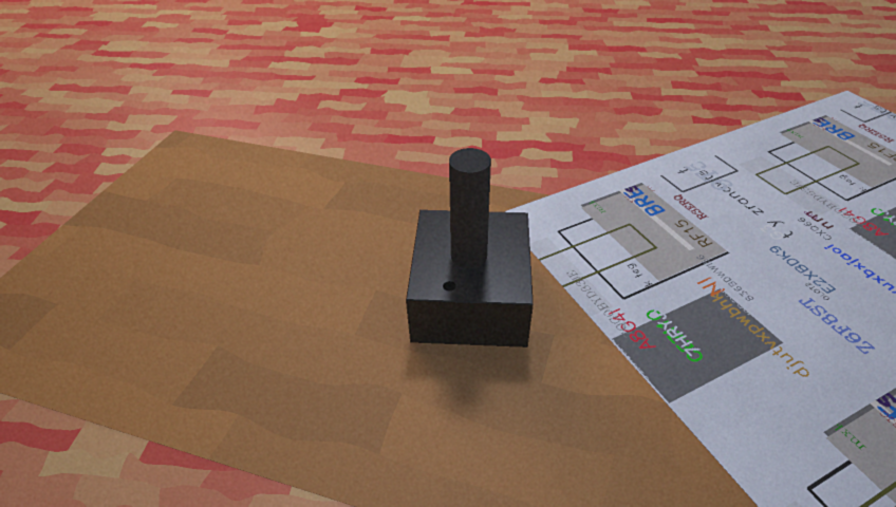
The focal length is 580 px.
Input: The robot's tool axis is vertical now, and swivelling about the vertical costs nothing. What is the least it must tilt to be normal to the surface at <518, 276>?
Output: 0°
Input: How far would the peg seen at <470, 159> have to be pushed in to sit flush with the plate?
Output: 2.1 in
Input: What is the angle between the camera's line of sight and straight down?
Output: 46°
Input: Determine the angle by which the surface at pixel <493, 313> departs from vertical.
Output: 0°
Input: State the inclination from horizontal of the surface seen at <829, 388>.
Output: 0°
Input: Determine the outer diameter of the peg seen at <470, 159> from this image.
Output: 0.7 in
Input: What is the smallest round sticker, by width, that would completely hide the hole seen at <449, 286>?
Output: 0.2 in
